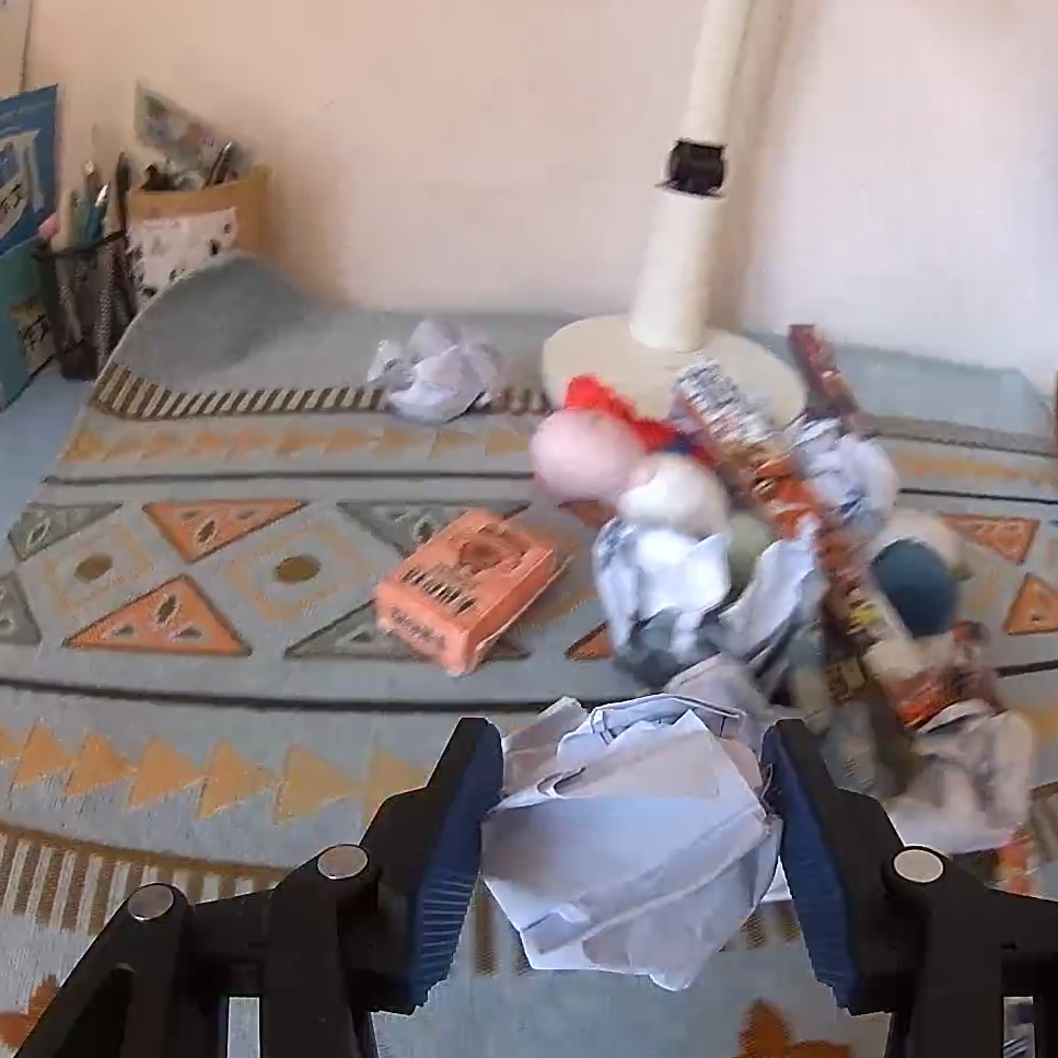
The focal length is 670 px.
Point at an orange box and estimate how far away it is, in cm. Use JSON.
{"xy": [464, 586], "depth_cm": 21.9}
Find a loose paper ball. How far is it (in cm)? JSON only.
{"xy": [437, 368], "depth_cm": 30.7}
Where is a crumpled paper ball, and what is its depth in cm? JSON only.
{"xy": [634, 849], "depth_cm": 9.2}
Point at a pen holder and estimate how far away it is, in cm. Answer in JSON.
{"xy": [81, 291], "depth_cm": 30.3}
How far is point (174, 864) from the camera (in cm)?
14.4
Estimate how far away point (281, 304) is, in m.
0.365
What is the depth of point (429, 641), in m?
0.216
